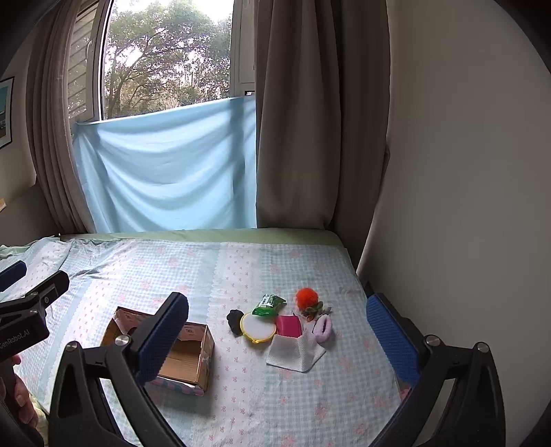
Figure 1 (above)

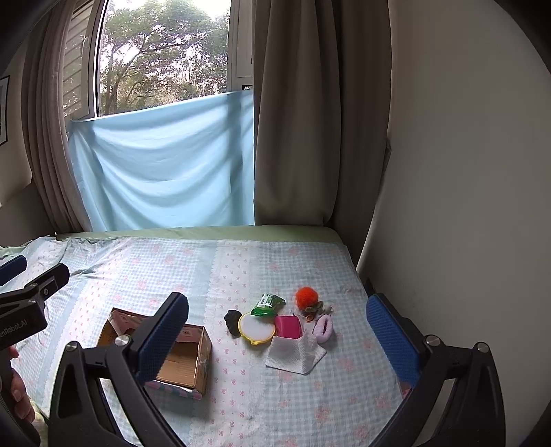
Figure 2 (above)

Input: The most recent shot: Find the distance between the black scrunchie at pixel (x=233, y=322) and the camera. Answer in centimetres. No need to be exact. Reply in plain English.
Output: Estimated at 57 centimetres.
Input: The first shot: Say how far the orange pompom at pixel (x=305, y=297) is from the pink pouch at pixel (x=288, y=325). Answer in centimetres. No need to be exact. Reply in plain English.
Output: About 11 centimetres, straight-line.
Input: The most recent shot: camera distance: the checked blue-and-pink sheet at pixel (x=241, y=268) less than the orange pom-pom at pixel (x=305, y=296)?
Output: No.
